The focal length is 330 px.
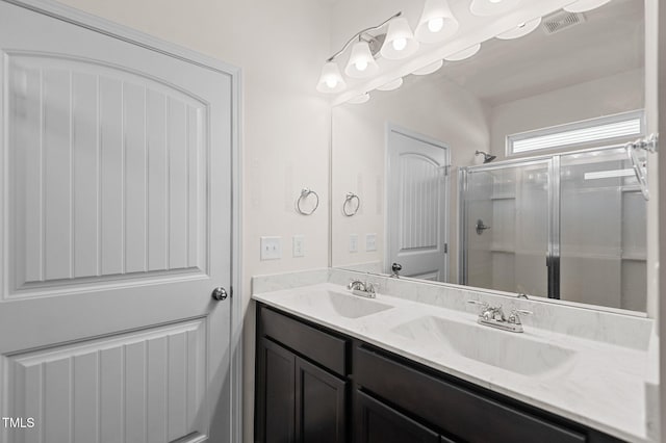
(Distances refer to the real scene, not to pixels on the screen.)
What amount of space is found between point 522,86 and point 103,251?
174 cm

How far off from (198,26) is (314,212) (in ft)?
3.59

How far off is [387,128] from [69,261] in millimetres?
1533

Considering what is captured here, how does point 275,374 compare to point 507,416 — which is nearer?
point 507,416

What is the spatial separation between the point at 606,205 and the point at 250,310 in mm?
1551

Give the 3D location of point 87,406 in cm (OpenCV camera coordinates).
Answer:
(-92, 69, 123)

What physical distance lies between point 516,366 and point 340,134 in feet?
4.90

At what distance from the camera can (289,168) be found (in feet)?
6.08

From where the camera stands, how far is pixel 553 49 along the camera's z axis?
1.20 metres

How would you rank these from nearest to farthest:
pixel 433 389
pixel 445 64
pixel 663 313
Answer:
pixel 663 313
pixel 433 389
pixel 445 64

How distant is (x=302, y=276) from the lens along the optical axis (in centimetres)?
190

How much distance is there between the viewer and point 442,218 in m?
1.52

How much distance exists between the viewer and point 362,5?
1856 mm

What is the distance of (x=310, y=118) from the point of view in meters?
1.96

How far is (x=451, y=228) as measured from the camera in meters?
1.49

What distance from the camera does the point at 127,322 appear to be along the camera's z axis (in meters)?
1.30

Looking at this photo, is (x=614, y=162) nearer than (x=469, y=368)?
No

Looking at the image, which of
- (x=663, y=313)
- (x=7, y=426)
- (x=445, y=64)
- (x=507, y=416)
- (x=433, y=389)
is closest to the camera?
(x=663, y=313)

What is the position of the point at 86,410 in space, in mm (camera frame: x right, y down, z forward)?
(-919, 705, 1225)

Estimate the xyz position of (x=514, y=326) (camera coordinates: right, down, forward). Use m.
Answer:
(0.63, 0.36, 1.14)

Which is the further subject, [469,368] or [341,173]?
[341,173]

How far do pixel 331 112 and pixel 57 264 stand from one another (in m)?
1.57

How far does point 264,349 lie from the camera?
1630mm
